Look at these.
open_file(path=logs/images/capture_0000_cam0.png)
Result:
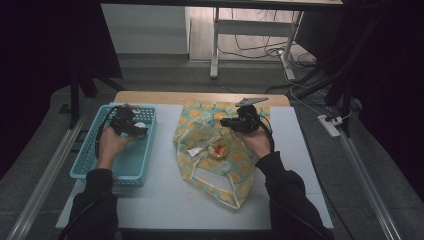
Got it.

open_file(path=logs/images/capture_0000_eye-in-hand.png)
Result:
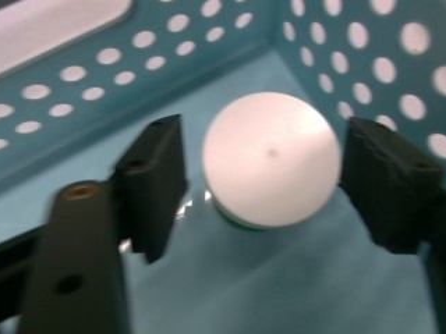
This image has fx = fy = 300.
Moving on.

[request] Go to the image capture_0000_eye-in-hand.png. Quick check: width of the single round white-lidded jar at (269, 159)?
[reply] 4.0 centimeters
